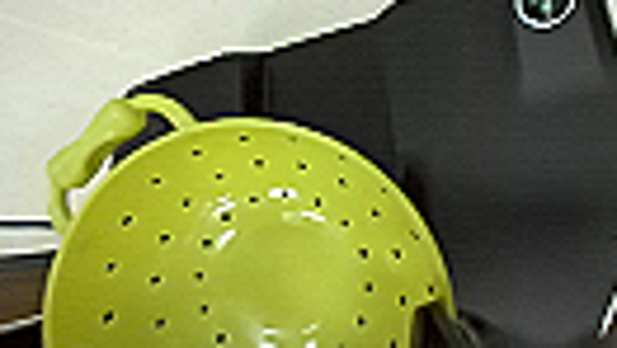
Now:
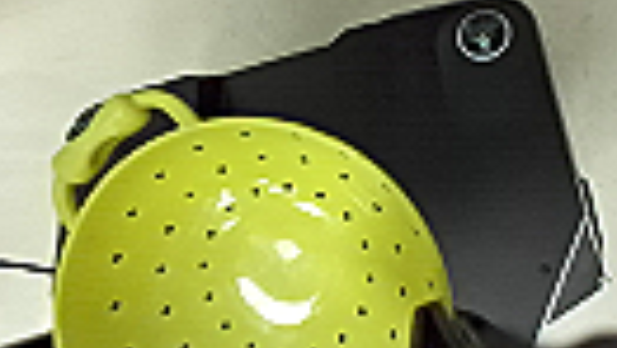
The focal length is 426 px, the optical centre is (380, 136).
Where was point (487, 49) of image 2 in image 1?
[548, 15]
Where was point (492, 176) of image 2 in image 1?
[556, 148]
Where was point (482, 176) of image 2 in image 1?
[546, 149]
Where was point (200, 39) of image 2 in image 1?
[234, 23]
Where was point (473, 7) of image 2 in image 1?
out of view
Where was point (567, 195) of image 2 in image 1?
out of view
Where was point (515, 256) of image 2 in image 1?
[585, 231]
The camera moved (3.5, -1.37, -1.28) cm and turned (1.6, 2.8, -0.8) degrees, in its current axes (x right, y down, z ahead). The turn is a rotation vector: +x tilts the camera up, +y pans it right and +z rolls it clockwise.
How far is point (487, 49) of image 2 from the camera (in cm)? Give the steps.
Match in image 1: (548, 15)
Lens distortion: small
Without the rotation = (548, 15) rotated by (-1.6, -2.8, 0.8) degrees = (525, 32)
Shift in x = 525 - 487 = 38 px
Pixels from centre = 525 - 380 = 145 px
Depth = (focal length * move right - pixels from centre * move ahead) / shift = (426 * 3.5 - 145 * (-1.28)) / 38 = (1491 - (-185.6)) / 38 = 1676.6 / 38 = 44.1 cm
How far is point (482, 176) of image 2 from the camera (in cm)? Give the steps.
Match in image 1: (546, 149)
Lens distortion: small
Without the rotation = (546, 149) rotated by (-1.6, -2.8, 0.8) degrees = (522, 163)
Shift in x = 522 - 482 = 40 px
Pixels from centre = 522 - 380 = 142 px
Depth = (focal length * move right - pixels from centre * move ahead) / shift = (426 * 3.5 - 142 * (-1.28)) / 40 = (1491 - (-181.76)) / 40 = 1672.76 / 40 = 41.8 cm
